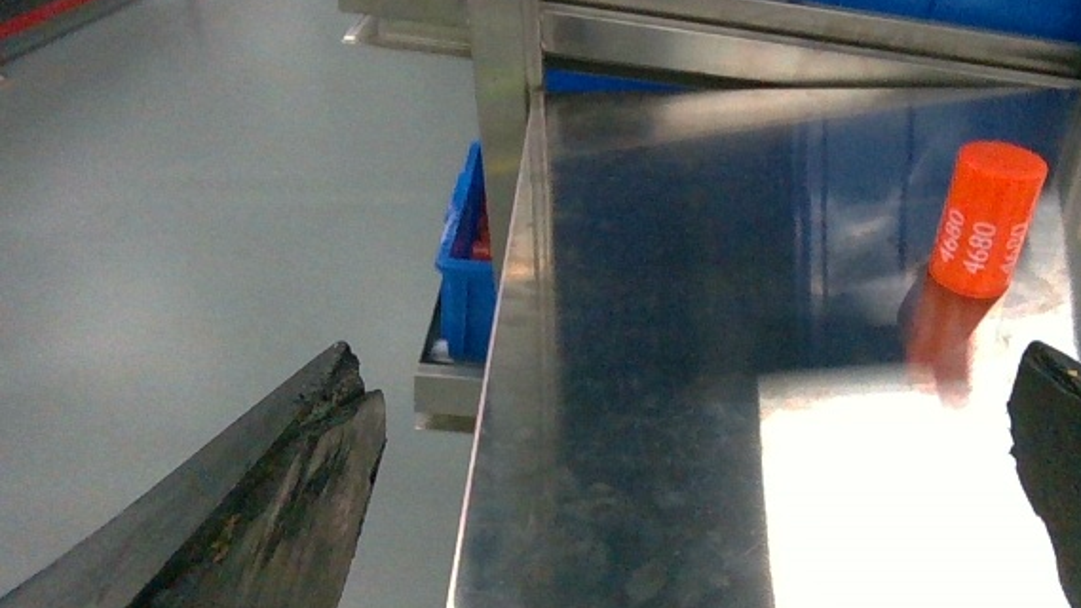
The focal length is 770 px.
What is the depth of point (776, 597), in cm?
29.2
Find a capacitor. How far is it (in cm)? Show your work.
Pixel: (986, 221)
Endpoints: (959, 294), (1009, 143)
Span in the image = sqrt((1009 - 959)^2 + (294 - 143)^2) = 159 px
Physical span: about 9.4 cm
Distance from the camera = focal length * physical span / span in the image = 770 * 9.4 / 159 = 45.5 cm
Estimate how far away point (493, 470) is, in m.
0.344
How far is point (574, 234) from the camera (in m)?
0.518
